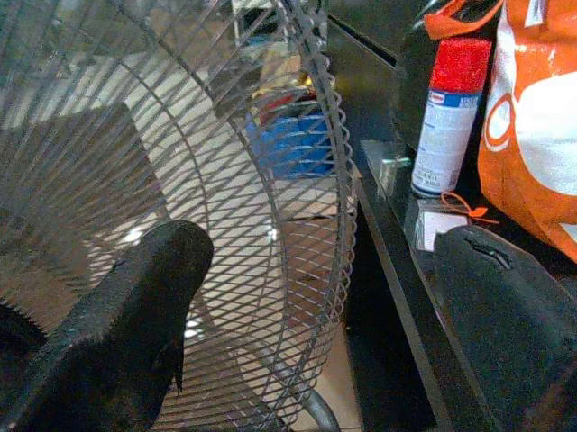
Measure point (420, 155) to point (533, 361), straight line. (Unit: mm) Digits only.
434

How far does the camera sit from point (484, 188) (mm)? Digits only.
384

Please tell me the depth of point (530, 238) as seen from the camera. (Unit: mm) Digits only.
374

Depth check: is point (420, 155) in front of point (471, 328) from the camera's point of view? True or false?
false

distance camera point (481, 212)
(Unit: mm) Digits only.
411

If I'm looking through this camera, how far away is point (533, 361) (mm)? Digits only.
64

